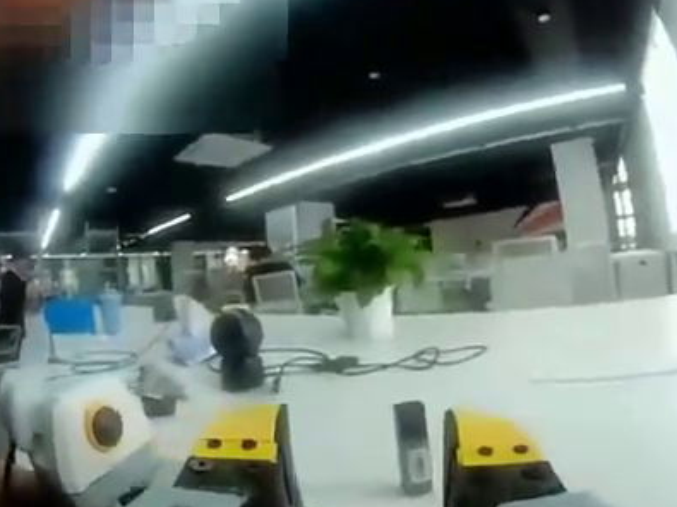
From the camera, how far is the spot at (556, 261)?
about 120.0 cm
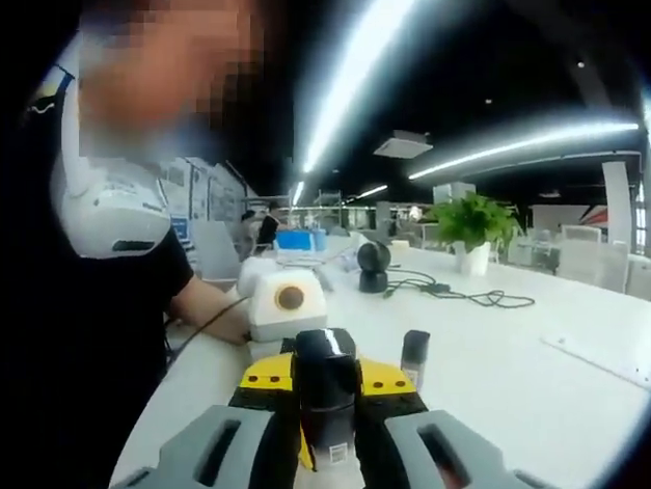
From the camera, how far is the spot at (343, 186)?
about 565.5 cm
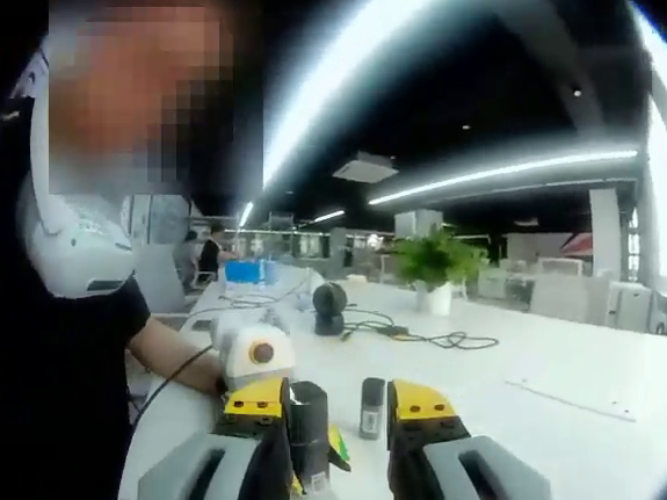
From the camera, how far is the spot at (527, 124)?
about 198.2 cm
